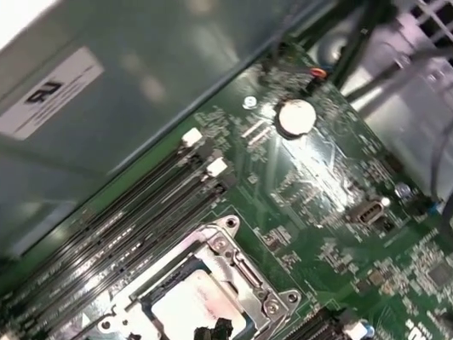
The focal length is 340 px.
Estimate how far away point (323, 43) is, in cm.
20.9
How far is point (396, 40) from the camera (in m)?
0.209
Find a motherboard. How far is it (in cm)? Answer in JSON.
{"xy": [270, 217], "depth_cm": 19.6}
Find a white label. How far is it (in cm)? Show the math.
Location: (81, 68)
Endpoints: (5, 134), (94, 57)
Size in the image = √((94 − 5)² + (134 − 57)²) = 118 px
Physical size ≈ 3.0 cm
Distance from the camera = focal length × physical size / size in the image = 340 × 3.0 / 118 = 8.6 cm
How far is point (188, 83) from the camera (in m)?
0.155
